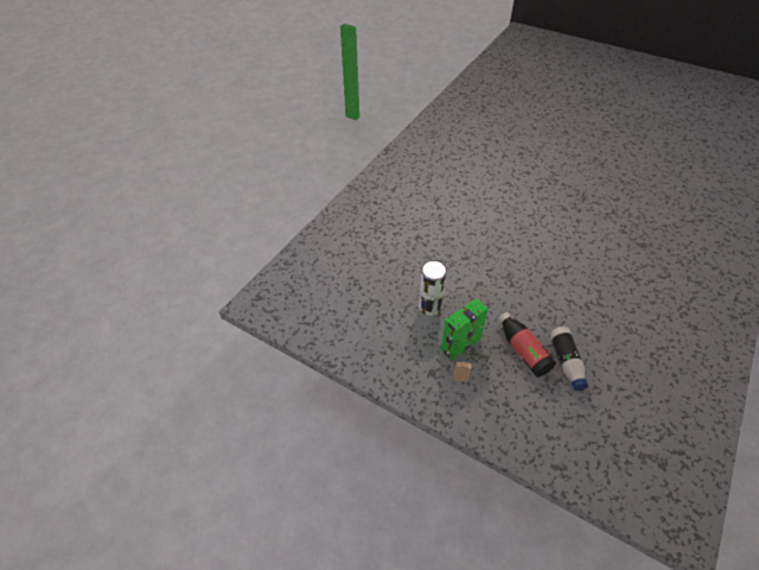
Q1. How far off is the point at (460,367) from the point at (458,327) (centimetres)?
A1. 8.4

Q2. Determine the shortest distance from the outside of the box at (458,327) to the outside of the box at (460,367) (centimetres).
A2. 3.6

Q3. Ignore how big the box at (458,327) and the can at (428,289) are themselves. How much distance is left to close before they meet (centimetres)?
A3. 7.6

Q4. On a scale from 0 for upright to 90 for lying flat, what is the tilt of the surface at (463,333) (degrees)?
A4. 1

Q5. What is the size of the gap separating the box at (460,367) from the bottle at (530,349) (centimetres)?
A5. 11.8

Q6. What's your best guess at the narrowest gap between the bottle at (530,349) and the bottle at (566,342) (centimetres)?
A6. 1.4

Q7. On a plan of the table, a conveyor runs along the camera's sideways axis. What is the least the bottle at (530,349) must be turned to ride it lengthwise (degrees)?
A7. 63

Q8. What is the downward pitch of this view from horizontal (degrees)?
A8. 50

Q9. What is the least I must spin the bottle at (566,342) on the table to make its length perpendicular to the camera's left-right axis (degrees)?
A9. 5

